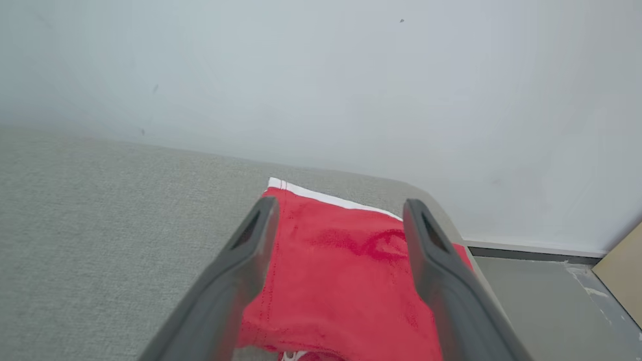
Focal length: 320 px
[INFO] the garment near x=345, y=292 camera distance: 23.2 centimeters
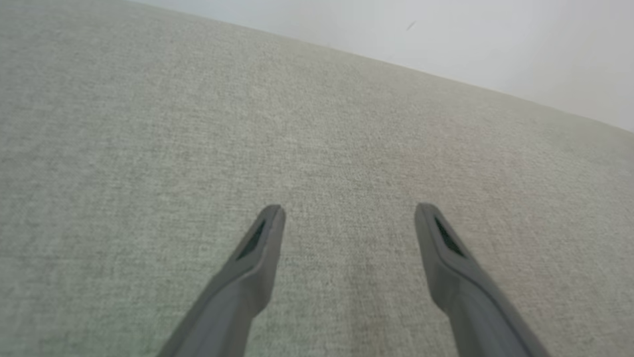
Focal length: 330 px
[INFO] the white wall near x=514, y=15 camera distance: 51.2 centimeters
